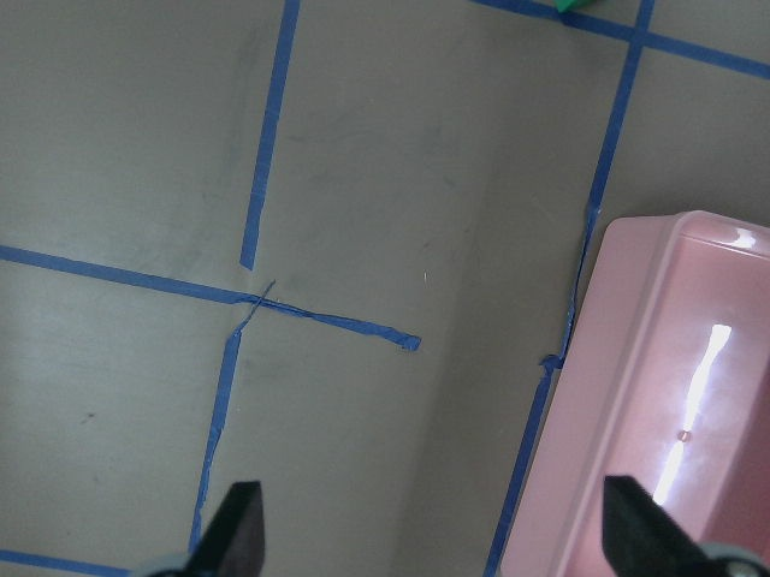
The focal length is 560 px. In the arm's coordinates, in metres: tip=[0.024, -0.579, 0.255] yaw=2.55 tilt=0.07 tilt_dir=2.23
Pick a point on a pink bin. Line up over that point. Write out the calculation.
Pink bin: pixel (662, 399)
Going straight down, the gripper lands at: (383, 325)
Error right in the image ≈ 0.215 m
Error up in the image ≈ -0.066 m
Image right, in the arm's axes = (cos(yaw), sin(yaw)) = (cos(2.55), sin(2.55)) = (-0.830, 0.558)
Image up, in the arm's axes = (-sin(yaw), cos(yaw)) = (-0.558, -0.830)
Move = error right × image right + error up × image up = 0.215 × (-0.830, 0.558) + (-0.066) × (-0.558, -0.830) = (-0.142, 0.175) m
New position = tip + move = (0.024, -0.579) + (-0.142, 0.175) = (-0.118, -0.404) m
Length of the move = √((-0.142)² + 0.175²) = 0.225 m
Already lined up (within 0.02 m)? 0.225 ≥ 0.02, so no
